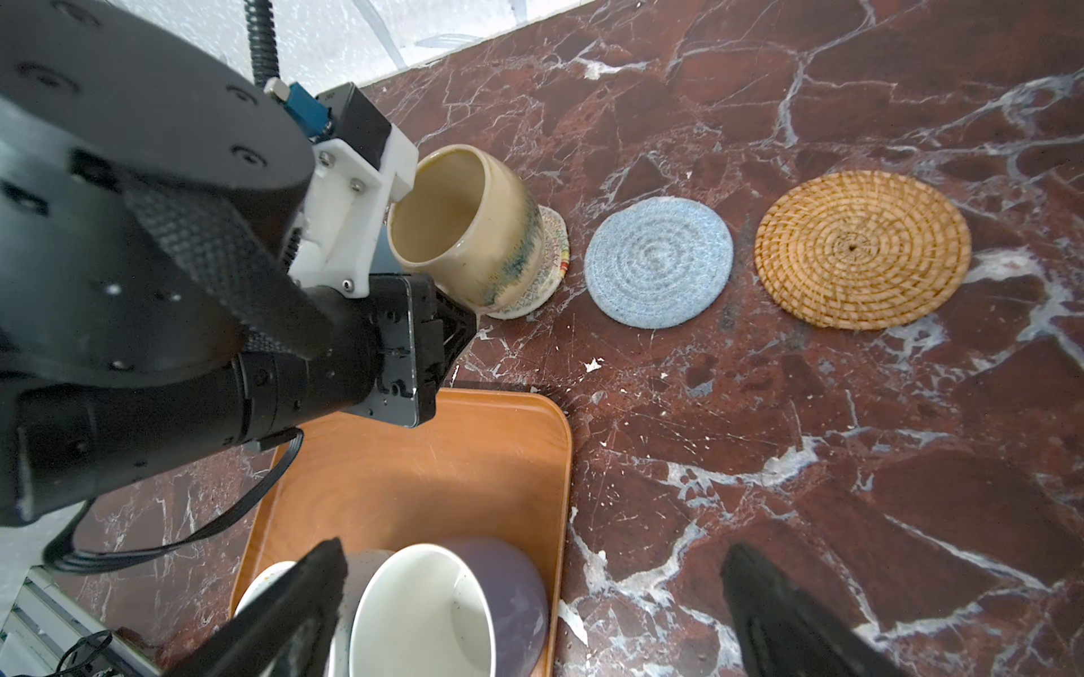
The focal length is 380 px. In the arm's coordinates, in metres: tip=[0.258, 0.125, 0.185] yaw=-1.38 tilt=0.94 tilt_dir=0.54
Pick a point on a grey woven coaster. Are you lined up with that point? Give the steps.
Grey woven coaster: at (660, 260)
Going straight down, the gripper lands at: (641, 529)
Offset right in the picture ≈ 0.036 m
Offset up in the picture ≈ 0.172 m
Picture right, in the arm's axes = (cos(yaw), sin(yaw)) = (cos(-1.38), sin(-1.38)) = (0.190, -0.982)
Picture up, in the arm's axes = (-sin(yaw), cos(yaw)) = (0.982, 0.190)
Move = offset right × picture right + offset up × picture up = 0.036 × (0.190, -0.982) + 0.172 × (0.982, 0.190) = (0.176, -0.003) m
Target = tip + move = (0.258, 0.125) + (0.176, -0.003) = (0.434, 0.122) m
Length of the move = √(0.176² + (-0.003)²) = 0.176 m
Lined up (within 0.02 m)? 0.176 ≥ 0.02, so no
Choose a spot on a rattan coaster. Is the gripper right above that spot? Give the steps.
Rattan coaster: at (862, 249)
Going straight down, the gripper lands at: (641, 529)
Offset right in the picture ≈ 0.154 m
Offset up in the picture ≈ 0.149 m
Picture right, in the arm's axes = (cos(yaw), sin(yaw)) = (cos(-1.38), sin(-1.38)) = (0.190, -0.982)
Picture up, in the arm's axes = (-sin(yaw), cos(yaw)) = (0.982, 0.190)
Move = offset right × picture right + offset up × picture up = 0.154 × (0.190, -0.982) + 0.149 × (0.982, 0.190) = (0.176, -0.123) m
Target = tip + move = (0.258, 0.125) + (0.176, -0.123) = (0.434, 0.002) m
Length of the move = √(0.176² + (-0.123)²) = 0.215 m
Lined up (within 0.02 m)? 0.215 ≥ 0.02, so no
